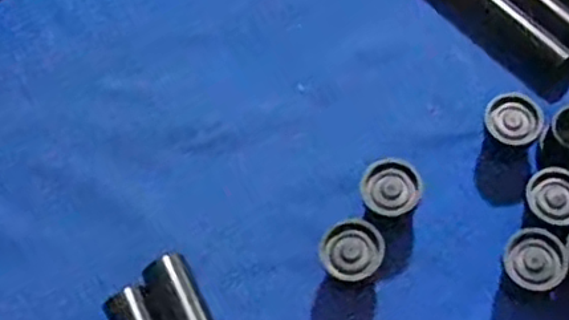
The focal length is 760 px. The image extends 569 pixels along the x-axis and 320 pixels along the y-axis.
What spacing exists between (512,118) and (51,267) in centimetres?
28.5

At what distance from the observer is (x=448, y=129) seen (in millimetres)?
482

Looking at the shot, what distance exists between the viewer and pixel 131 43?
21.32 inches

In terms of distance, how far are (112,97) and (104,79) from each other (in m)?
0.017

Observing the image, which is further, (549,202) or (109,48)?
(109,48)

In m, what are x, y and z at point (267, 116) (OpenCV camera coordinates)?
(-0.011, -0.029, 0.509)

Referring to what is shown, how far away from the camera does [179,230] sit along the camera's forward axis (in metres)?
0.476

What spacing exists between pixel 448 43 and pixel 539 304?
7.28 inches

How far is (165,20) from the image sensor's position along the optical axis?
549mm

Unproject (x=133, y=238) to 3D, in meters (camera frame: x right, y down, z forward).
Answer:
(-0.088, 0.046, 0.476)

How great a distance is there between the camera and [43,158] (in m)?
0.508

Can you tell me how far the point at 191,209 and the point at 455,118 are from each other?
0.575 feet

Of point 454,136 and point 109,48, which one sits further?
point 109,48

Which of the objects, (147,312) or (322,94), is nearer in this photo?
(147,312)

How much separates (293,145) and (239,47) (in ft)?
0.280

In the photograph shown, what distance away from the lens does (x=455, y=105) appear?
49.0cm

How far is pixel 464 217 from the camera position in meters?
0.457

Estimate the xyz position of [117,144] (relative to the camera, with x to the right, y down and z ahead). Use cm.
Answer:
(-10.4, -1.1, 50.6)

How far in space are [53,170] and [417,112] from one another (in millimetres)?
231

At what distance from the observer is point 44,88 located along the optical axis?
1.744 feet

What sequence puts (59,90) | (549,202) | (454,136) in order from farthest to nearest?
(59,90), (454,136), (549,202)

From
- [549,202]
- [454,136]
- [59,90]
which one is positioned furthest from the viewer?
[59,90]

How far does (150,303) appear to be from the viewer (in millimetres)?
436
